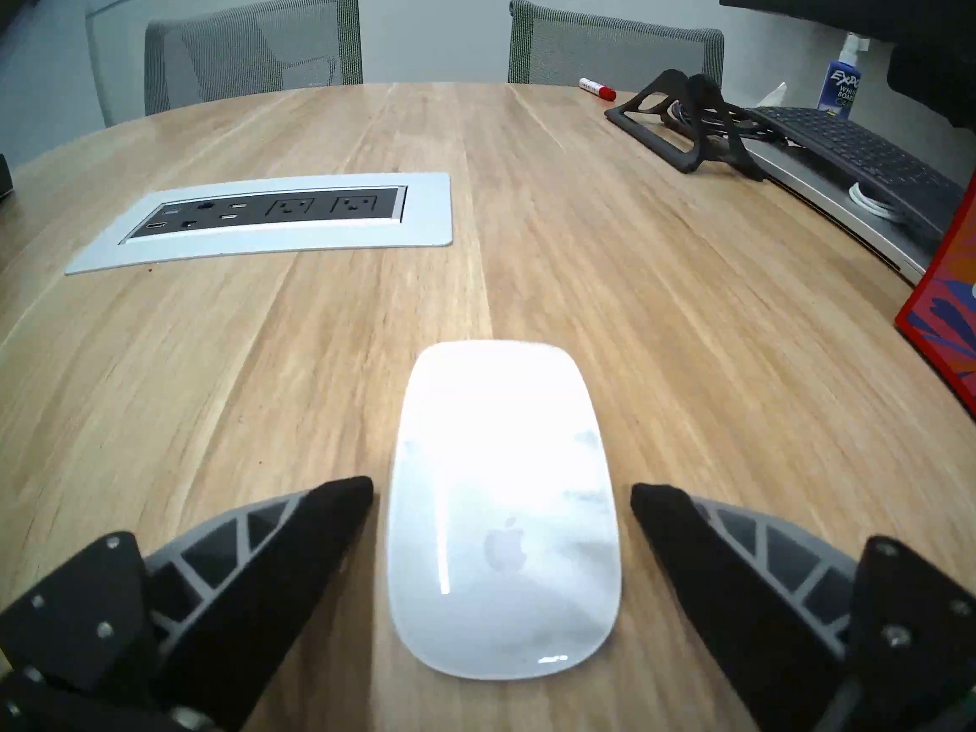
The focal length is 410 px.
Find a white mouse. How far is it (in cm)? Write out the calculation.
Position in the image: (503, 505)
Opposite edges: (387, 510), (615, 510)
Size in the image = 615 - 387 = 228 px
Physical size ≈ 5.8 cm
Depth = focal length * physical size / size in the image = 410 * 5.8 / 228 = 10.4 cm
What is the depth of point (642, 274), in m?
0.217
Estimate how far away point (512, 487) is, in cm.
10.4
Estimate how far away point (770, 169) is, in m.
0.365
